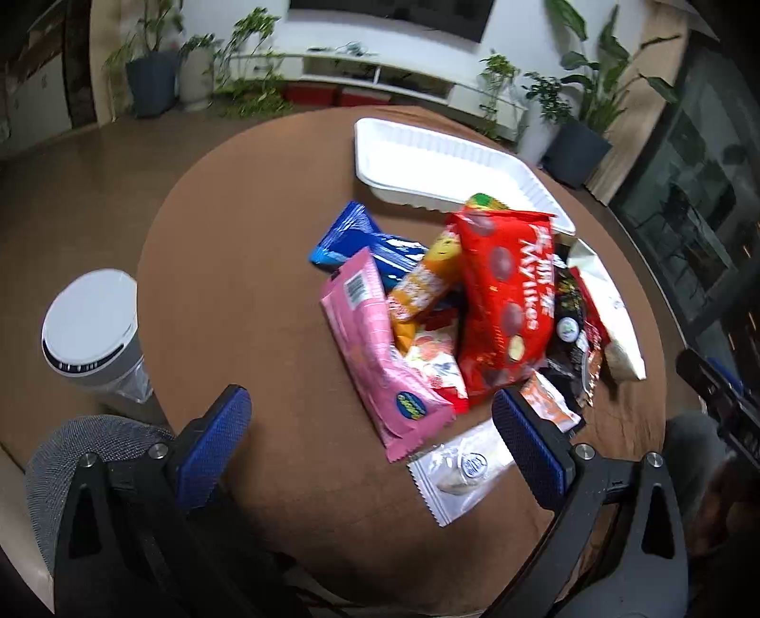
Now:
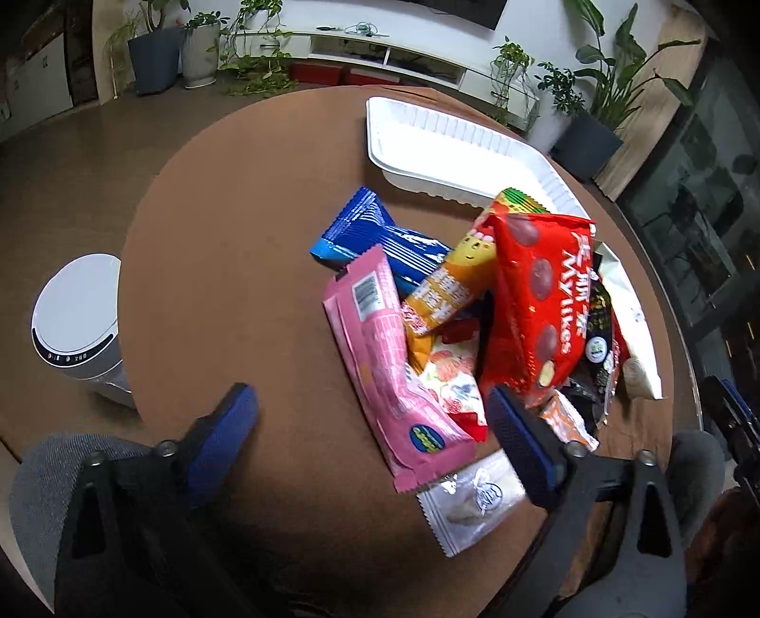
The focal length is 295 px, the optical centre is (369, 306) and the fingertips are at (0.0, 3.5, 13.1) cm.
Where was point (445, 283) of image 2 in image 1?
[422, 275]
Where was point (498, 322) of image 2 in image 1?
[471, 307]
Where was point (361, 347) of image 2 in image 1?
[353, 333]
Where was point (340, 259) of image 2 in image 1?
[334, 263]
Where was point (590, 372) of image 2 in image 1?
[565, 352]
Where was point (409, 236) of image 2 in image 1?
[393, 241]
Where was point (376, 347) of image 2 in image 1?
[365, 330]
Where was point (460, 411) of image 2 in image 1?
[442, 386]
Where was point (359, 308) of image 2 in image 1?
[350, 300]
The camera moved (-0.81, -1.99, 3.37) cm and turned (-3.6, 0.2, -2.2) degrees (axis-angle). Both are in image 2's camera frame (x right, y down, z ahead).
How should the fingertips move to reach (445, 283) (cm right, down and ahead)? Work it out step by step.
Same point in image 1: (422, 275)
Lens distortion: small
Without the rotation = (422, 275) rotated by (3.6, -0.2, 2.2) degrees = (423, 258)
Parallax in y = 258 - 283 = -25 px
Pixels from centre = 258 - 306 = -48 px
Depth = (focal length * move down - pixels from centre * move ahead) / parallax = (295 * (-1.99) - (-48) * 3.37) / (-25) = (-587.05 - (-161.76)) / (-25) = -425.29 / (-25) = 17.0 cm
Right of the camera = (x - centre x) * depth / focal length = (445 - 369) * 17.0 / 295 = 4.4 cm
Down from the camera = (y - centre y) * depth / focal length = (283 - 306) * 17.0 / 295 = -1.3 cm
Offset = (right, down, depth) - fingertips = (4.4, -1.3, 17.0) - (0.0, 3.5, 13.1) = (4.4, -4.8, 3.9) cm
Between the fingers? no
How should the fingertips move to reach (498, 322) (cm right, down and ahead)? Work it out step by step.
Same point in image 1: (471, 307)
Lens distortion: small
Without the rotation = (471, 307) rotated by (3.6, -0.2, 2.2) degrees = (470, 292)
Parallax in y = 292 - 322 = -30 px
Pixels from centre = 292 - 306 = -14 px
Depth = (focal length * move down - pixels from centre * move ahead) / parallax = (295 * (-1.99) - (-14) * 3.37) / (-30) = (-587.05 - (-47.18)) / (-30) = -539.87 / (-30) = 18.0 cm
Right of the camera ~ 8.5 cm
Down from the camera ~ 1.1 cm
Offset = (right, down, depth) - fingertips = (8.5, 1.1, 18.0) - (0.0, 3.5, 13.1) = (8.5, -2.4, 4.9) cm
Between the fingers? no
